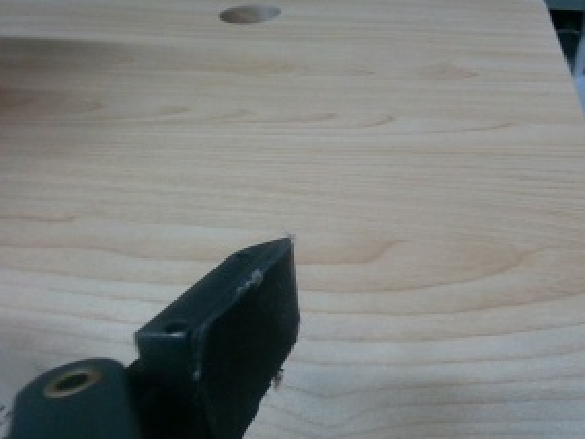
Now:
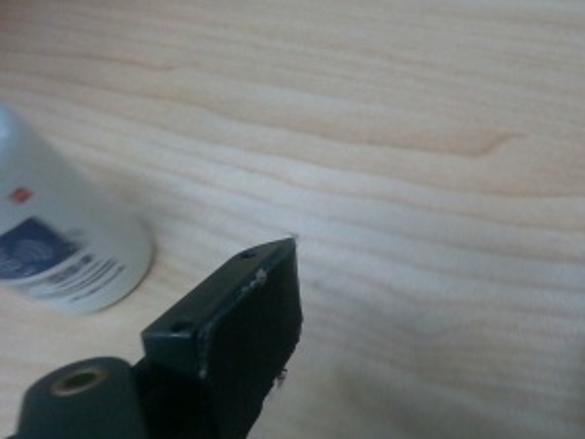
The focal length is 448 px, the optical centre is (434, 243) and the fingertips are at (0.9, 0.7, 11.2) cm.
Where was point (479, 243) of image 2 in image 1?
[376, 334]
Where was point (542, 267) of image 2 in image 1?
[433, 346]
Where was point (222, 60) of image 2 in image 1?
[125, 207]
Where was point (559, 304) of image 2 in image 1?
[451, 376]
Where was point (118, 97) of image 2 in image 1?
[12, 251]
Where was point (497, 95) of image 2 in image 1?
[381, 211]
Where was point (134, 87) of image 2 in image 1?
[31, 239]
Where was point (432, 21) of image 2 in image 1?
[320, 158]
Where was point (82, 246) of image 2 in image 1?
out of view
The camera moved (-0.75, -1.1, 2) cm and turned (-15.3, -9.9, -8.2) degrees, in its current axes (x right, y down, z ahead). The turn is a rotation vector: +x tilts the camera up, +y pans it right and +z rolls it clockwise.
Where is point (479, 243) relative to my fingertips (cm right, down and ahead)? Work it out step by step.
In image 1: (376, 334)
Lens distortion: small
Without the rotation = (376, 334) rotated by (15.3, 9.9, 8.2) degrees = (451, 210)
Parallax in y = 210 - 243 = -33 px
Pixels from centre = 210 - 243 = -33 px
Depth = (focal length * move down - pixels from centre * move ahead) / parallax = (448 * (-1.1) - (-33) * 2) / (-33) = (-492.8 - (-66)) / (-33) = -426.8 / (-33) = 12.9 cm
Right of the camera = (x - centre x) * depth / focal length = (479 - 434) * 12.9 / 448 = 1.3 cm
Down from the camera = (y - centre y) * depth / focal length = (243 - 243) * 12.9 / 448 = 0.0 cm
Offset = (right, down, depth) - fingertips = (1.3, 0.0, 12.9) - (0.9, 0.7, 11.2) = (0.4, -0.7, 1.7) cm
Would closing now pinch that exact spot? no
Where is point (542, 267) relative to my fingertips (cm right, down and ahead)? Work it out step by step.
In image 1: (433, 346)
Lens distortion: small
Without the rotation = (433, 346) rotated by (15.3, 9.9, 8.2) degrees = (504, 230)
Parallax in x = 504 - 542 = -38 px
Pixels from centre = 504 - 434 = 70 px
Depth = (focal length * move right - pixels from centre * move ahead) / parallax = (448 * (-0.75) - 70 * 2) / (-38) = (-336 - 140) / (-38) = -476 / (-38) = 12.5 cm
Right of the camera = (x - centre x) * depth / focal length = (542 - 434) * 12.5 / 448 = 3.0 cm
Down from the camera = (y - centre y) * depth / focal length = (267 - 243) * 12.5 / 448 = 0.7 cm
Offset = (right, down, depth) - fingertips = (3.0, 0.7, 12.5) - (0.9, 0.7, 11.2) = (2.1, 0.0, 1.3) cm
Would closing now pinch that exact spot? maybe
